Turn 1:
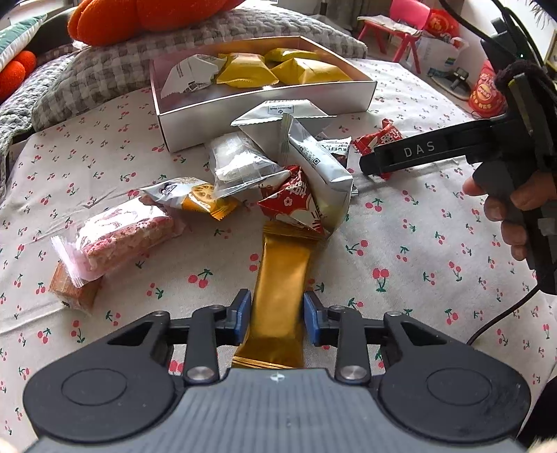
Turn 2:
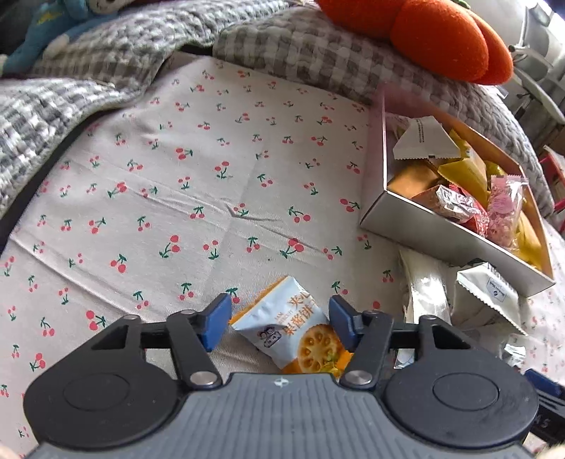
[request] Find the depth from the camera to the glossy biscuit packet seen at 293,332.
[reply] Approximately 5.2 inches
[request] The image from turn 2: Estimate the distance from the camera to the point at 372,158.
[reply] Approximately 8.6 inches
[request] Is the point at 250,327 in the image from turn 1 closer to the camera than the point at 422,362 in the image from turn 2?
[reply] No
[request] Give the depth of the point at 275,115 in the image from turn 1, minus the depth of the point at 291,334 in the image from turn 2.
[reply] 2.2 inches
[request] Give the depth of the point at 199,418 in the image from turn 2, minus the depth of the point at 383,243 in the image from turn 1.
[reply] -5.7 inches
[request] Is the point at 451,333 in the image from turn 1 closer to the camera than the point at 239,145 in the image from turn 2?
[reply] Yes
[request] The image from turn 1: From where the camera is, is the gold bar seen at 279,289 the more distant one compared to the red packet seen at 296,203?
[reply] No
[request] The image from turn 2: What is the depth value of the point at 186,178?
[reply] Approximately 8.0 inches
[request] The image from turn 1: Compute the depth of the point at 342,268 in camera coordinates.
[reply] Approximately 7.1 inches
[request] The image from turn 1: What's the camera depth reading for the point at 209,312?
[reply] Approximately 3.8 inches
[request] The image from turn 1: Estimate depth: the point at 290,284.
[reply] Approximately 6.0 inches
